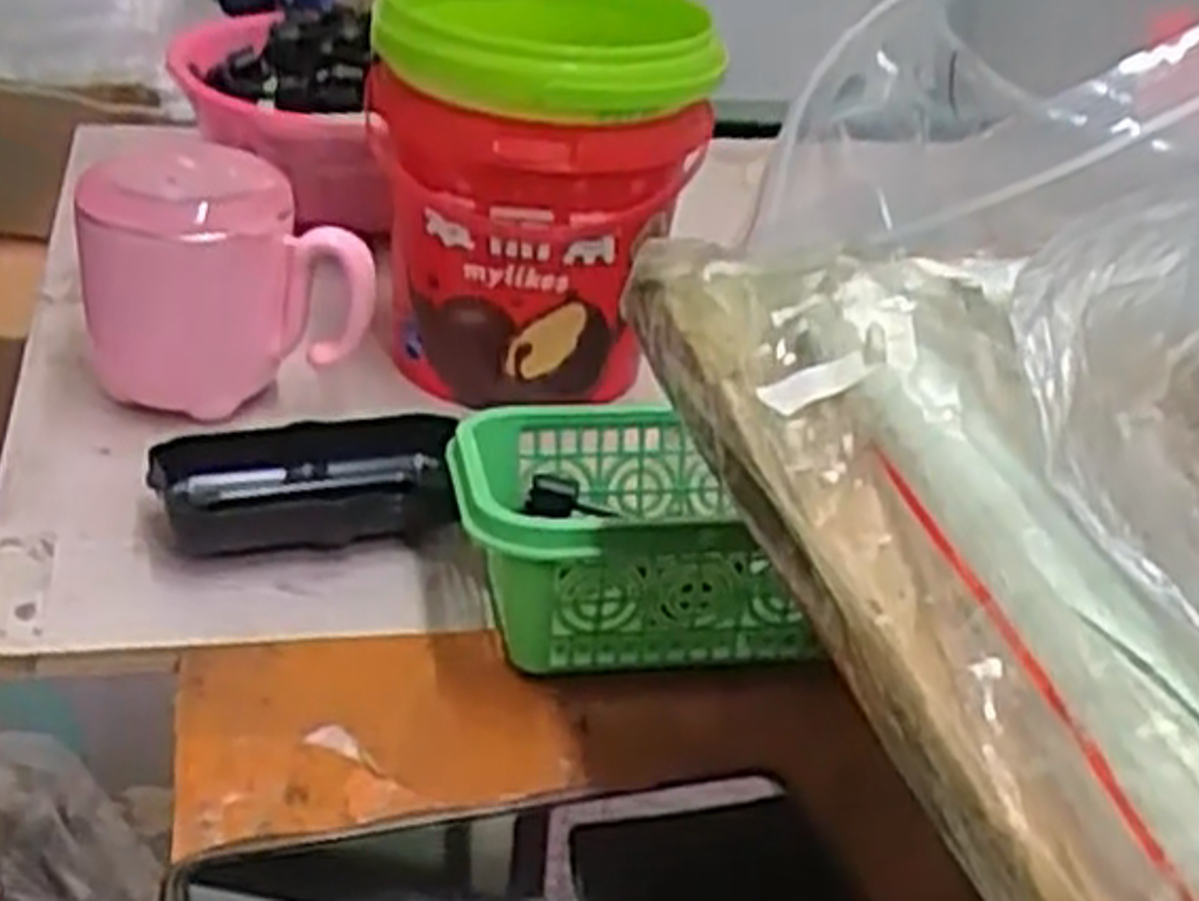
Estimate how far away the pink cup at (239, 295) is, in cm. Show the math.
Edge pixels: (78, 278), (375, 278)
Actual size ~ 11.5 cm
Apparent size = 375 - 78 = 297 px
Focal length ~ 1460 px
Depth = focal length * actual size / apparent size = 1460 * 11.5 / 297 = 56.5 cm
